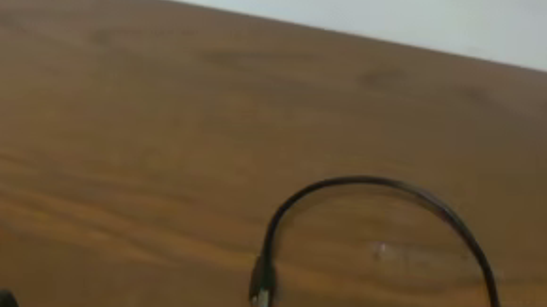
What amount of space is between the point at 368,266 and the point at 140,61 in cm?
27.0

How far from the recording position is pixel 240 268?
1.091 feet

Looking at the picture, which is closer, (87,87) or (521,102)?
(87,87)

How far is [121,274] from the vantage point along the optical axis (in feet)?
1.053

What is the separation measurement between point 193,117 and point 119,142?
5.8 cm

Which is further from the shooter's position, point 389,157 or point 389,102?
point 389,102

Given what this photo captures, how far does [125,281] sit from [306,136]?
0.580 ft

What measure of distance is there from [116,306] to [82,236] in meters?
0.053

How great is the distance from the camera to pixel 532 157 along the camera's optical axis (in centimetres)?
45.5

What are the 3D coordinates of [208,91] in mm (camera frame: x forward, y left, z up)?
(480, 50, 49)

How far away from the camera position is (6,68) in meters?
0.476

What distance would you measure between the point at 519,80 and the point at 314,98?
215 millimetres

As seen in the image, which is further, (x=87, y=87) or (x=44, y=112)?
(x=87, y=87)

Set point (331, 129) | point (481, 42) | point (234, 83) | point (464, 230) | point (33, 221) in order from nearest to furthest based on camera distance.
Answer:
point (33, 221) < point (464, 230) < point (331, 129) < point (234, 83) < point (481, 42)

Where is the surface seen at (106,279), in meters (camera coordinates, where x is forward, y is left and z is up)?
(0.318, 0.083, -0.063)

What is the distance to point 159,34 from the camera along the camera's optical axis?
553mm

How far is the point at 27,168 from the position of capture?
38.2cm

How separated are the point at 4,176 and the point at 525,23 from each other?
468 millimetres

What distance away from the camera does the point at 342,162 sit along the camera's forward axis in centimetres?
42.1

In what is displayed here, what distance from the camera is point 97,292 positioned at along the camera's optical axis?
0.311 metres

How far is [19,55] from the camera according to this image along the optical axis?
0.494 metres

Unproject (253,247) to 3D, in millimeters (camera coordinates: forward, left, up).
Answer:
(347, 10, -52)

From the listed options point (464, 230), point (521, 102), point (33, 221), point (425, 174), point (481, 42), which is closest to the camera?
point (33, 221)
